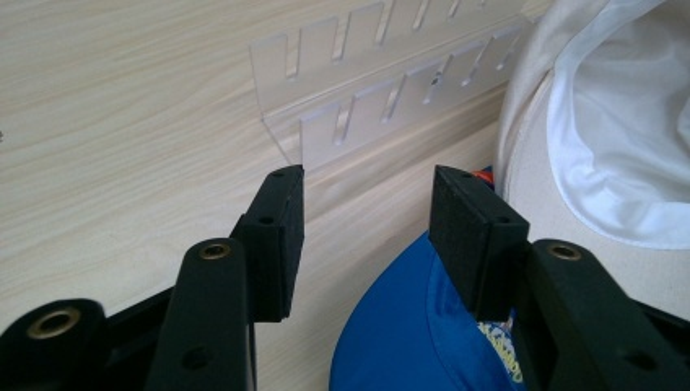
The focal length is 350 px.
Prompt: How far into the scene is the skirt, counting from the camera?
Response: No skirt in view

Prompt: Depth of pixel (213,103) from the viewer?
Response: Around 11 in

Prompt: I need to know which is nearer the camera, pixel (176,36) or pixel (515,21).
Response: Pixel (176,36)

